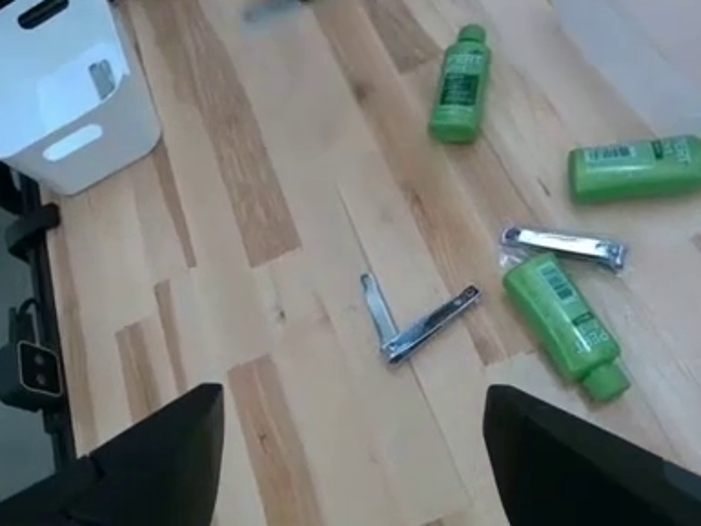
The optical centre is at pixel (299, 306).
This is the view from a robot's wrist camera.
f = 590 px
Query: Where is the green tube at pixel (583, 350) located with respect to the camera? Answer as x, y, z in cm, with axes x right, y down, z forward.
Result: [17.3, 2.6, 35.8]
